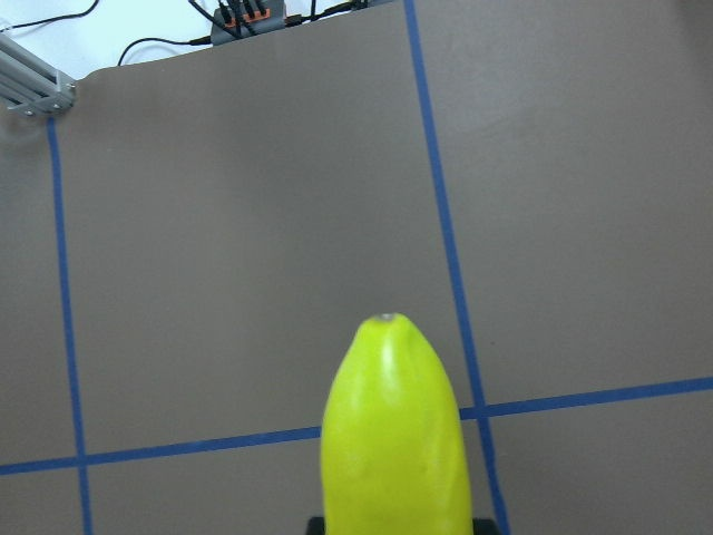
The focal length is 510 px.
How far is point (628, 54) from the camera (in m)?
0.46
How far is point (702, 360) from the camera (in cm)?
41.7
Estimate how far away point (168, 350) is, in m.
0.51
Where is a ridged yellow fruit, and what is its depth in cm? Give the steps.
Pixel: (394, 468)
Opposite edges: (323, 424), (459, 424)
Size in pixels = 459 - 323 = 136 px
Real size ≈ 3.5 cm
Depth = focal length · real size / size in pixels = 510 · 3.5 / 136 = 13.1 cm
